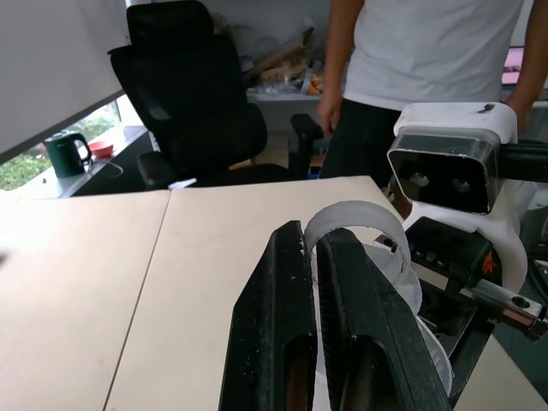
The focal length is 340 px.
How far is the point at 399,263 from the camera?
11.5 centimetres

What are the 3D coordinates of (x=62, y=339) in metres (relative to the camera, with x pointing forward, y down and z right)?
(0.338, 0.135, -0.217)

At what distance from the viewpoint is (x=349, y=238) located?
0.083m

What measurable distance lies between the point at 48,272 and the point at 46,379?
0.163 metres

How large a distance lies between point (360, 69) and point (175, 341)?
78.8 centimetres

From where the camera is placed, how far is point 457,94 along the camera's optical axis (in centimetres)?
83.7

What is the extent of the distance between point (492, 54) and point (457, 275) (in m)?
0.901

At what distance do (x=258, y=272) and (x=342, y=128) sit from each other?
879 mm

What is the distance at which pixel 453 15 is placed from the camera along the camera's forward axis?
0.760m

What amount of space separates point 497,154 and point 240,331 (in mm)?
122

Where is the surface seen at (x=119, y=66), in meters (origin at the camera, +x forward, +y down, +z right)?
(1.090, -0.463, -0.512)

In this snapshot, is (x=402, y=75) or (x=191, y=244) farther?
(x=402, y=75)

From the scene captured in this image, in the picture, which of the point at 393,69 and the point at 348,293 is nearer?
the point at 348,293

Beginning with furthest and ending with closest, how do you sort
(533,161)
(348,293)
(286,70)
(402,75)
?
1. (286,70)
2. (402,75)
3. (533,161)
4. (348,293)

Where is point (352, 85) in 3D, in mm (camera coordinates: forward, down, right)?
(880, -321, 200)

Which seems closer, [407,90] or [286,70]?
[407,90]

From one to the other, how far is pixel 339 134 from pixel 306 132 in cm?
27.7

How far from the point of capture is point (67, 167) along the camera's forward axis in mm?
1219

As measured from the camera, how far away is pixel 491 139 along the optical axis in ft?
0.416

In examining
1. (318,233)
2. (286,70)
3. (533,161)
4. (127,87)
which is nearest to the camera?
(318,233)

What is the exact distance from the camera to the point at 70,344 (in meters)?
0.332

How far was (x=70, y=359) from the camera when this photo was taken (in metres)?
0.319

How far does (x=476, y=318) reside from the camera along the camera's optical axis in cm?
14.7
